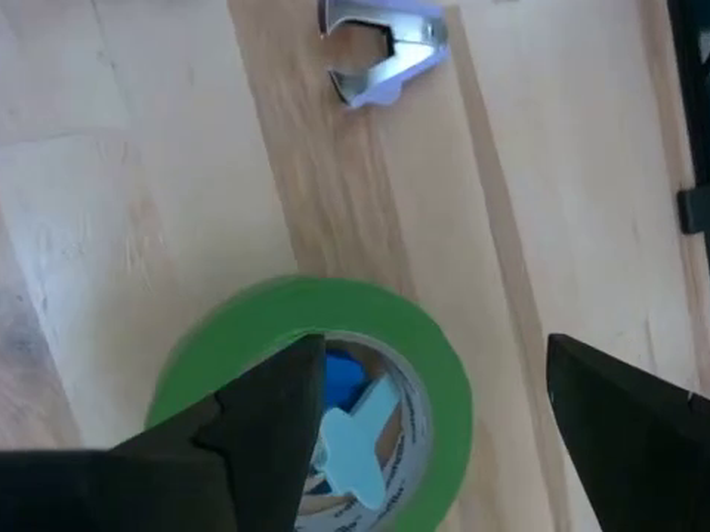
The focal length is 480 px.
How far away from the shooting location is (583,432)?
3.35 inches

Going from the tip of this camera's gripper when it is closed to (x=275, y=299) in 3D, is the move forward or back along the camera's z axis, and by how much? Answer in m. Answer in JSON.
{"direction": "forward", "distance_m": 0.056}

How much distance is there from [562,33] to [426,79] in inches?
3.16

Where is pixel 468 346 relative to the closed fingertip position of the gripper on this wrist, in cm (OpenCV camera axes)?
(3.2, 1.7, 10.6)

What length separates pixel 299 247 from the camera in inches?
7.49

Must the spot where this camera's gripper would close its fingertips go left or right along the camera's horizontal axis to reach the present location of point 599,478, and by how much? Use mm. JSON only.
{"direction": "right", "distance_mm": 24}

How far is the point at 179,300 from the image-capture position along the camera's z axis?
0.18m

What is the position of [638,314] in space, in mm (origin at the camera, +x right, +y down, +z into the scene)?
(153, 26, 246)

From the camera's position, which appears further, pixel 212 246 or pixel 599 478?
pixel 212 246

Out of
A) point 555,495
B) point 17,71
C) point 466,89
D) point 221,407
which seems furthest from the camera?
point 555,495

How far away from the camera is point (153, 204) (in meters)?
0.17

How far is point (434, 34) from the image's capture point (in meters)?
0.19

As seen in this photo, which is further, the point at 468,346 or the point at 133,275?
the point at 468,346

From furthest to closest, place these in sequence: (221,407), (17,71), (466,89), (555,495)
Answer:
(555,495) → (466,89) → (17,71) → (221,407)

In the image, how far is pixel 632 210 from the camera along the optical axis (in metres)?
0.24

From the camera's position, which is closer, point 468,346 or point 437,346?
point 437,346

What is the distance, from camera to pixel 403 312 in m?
0.18

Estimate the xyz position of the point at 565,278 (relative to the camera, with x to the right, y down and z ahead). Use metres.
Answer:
(0.105, 0.006, 0.230)

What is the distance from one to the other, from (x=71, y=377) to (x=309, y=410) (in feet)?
0.38

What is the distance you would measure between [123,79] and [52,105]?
0.077 feet

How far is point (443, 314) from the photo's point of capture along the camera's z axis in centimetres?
21.0

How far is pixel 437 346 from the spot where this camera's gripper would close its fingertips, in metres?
0.08

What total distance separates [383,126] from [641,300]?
0.17m

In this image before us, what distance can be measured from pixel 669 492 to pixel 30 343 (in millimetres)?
181

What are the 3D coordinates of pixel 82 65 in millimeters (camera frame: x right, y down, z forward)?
(-90, -67, 167)

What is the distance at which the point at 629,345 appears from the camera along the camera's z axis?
24.4 cm

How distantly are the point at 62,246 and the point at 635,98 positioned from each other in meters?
0.27
